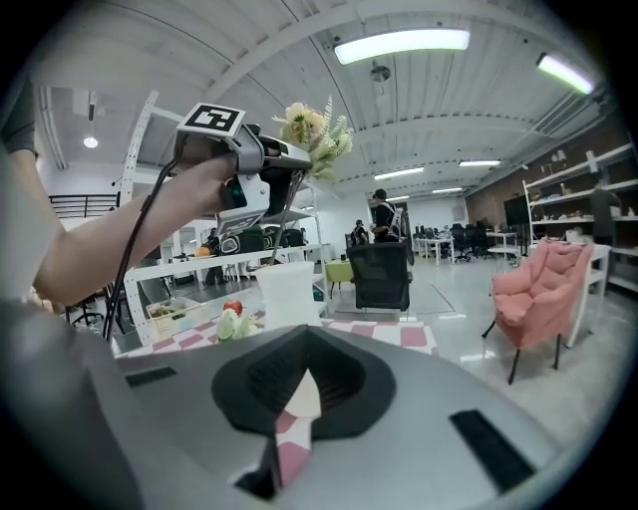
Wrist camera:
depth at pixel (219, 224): 0.136m.
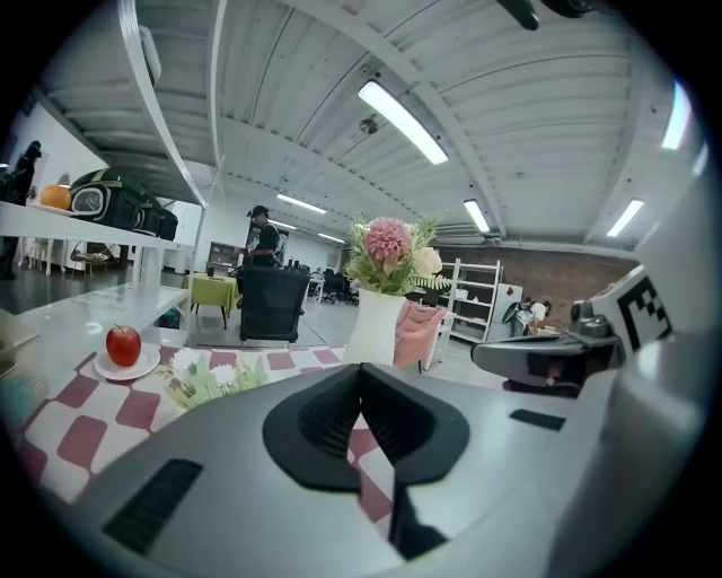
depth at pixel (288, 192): 3.941m.
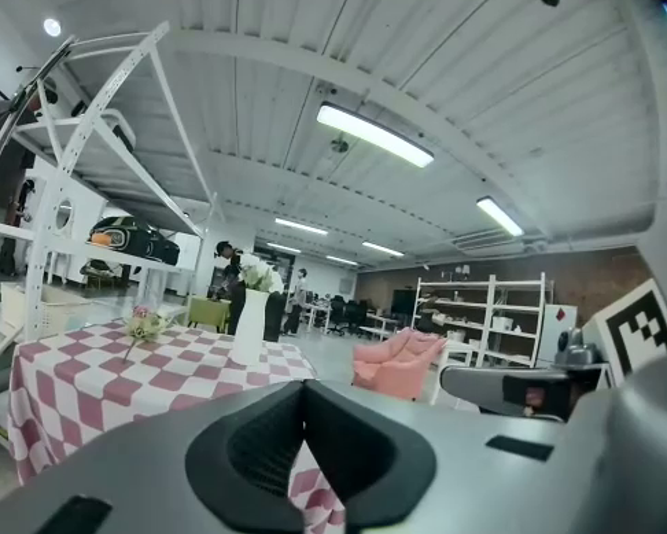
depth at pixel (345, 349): 4.257m.
